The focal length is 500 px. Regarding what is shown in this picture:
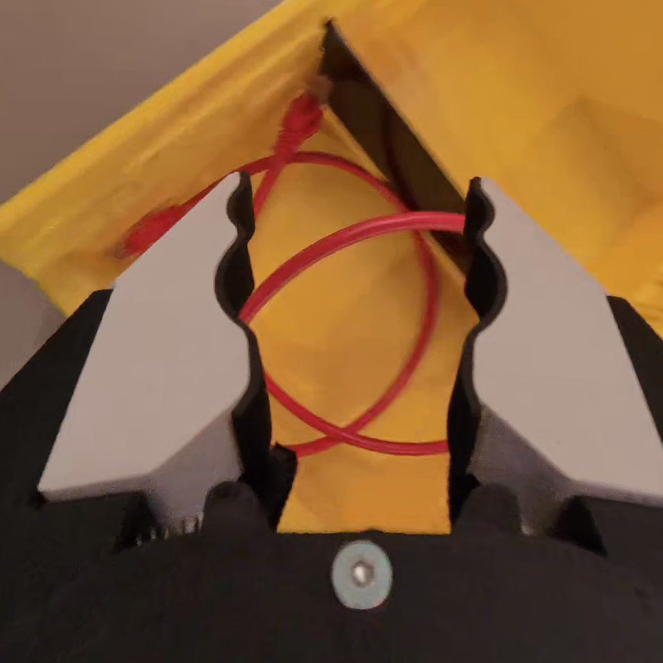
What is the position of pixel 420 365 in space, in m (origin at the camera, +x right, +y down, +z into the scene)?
(0.051, 0.015, 0.292)

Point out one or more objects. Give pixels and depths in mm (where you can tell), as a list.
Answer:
- black divider (383, 124): 204 mm
- red ethernet cord (338, 242)

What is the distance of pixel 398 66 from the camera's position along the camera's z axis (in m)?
0.26

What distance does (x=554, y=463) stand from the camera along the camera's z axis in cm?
6.6

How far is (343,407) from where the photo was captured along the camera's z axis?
0.29 metres

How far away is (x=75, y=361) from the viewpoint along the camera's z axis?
3.22 inches

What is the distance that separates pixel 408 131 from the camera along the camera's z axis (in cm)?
19.0

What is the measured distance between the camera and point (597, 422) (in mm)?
71

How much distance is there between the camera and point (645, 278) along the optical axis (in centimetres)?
25.6

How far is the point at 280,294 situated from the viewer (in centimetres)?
27.1
